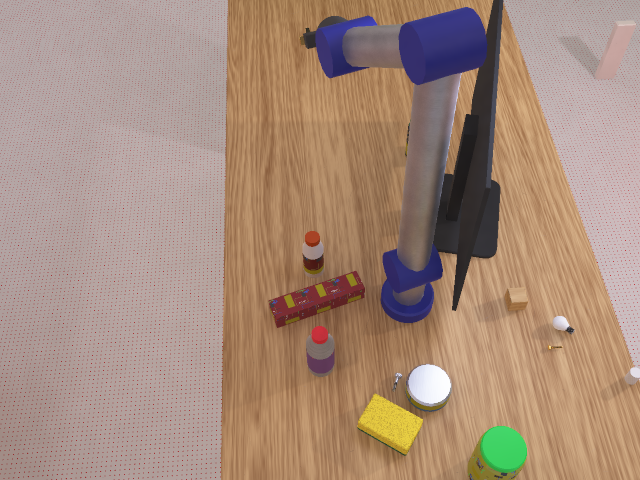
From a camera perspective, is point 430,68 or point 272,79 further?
point 272,79

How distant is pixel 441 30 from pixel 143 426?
5.848ft

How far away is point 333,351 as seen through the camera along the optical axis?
1284 millimetres

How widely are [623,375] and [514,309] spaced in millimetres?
234

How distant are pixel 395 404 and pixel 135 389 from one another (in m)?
1.32

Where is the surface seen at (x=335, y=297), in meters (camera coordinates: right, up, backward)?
(0.031, -0.115, -1.393)

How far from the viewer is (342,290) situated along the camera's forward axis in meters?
1.40

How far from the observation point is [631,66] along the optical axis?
10.525 feet

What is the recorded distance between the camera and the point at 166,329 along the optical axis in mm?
2458

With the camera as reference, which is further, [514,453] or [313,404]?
[313,404]

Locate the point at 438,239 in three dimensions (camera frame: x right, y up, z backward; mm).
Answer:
(257, 1, -1507)

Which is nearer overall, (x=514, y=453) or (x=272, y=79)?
(x=514, y=453)

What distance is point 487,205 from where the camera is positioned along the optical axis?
1559mm

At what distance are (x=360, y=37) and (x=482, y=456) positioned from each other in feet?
2.26

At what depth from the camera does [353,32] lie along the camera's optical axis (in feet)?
3.54

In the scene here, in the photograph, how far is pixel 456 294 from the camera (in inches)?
50.33

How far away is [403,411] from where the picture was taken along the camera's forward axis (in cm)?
125.8
